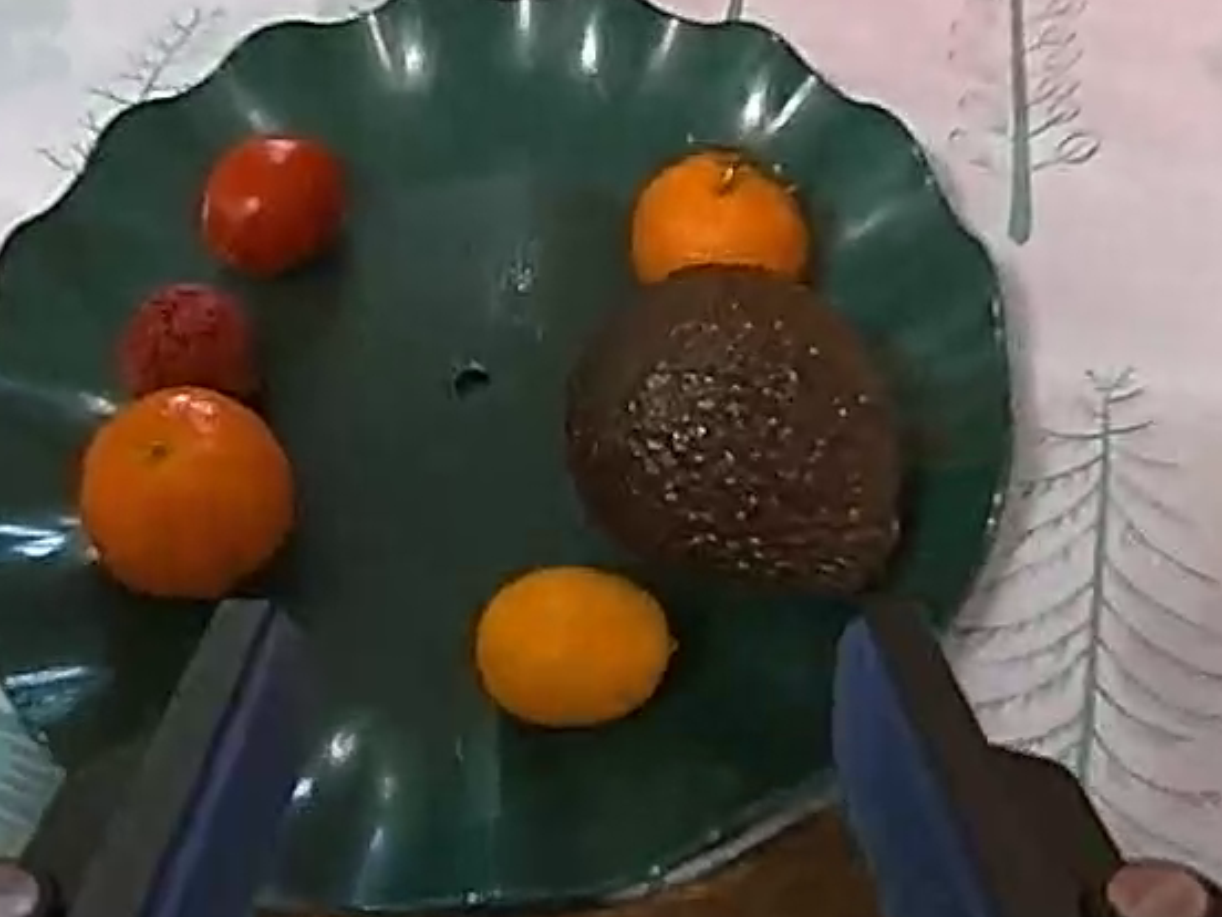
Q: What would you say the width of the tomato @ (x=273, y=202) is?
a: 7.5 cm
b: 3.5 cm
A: b: 3.5 cm
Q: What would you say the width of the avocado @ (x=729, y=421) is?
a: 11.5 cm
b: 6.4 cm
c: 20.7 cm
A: b: 6.4 cm
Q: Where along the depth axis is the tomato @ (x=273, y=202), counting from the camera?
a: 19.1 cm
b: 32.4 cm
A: b: 32.4 cm
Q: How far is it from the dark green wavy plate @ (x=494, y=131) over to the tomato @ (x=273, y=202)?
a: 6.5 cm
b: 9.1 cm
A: a: 6.5 cm
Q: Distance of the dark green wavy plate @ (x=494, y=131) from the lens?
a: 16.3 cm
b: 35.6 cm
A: b: 35.6 cm
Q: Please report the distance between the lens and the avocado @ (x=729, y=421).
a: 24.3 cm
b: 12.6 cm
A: a: 24.3 cm
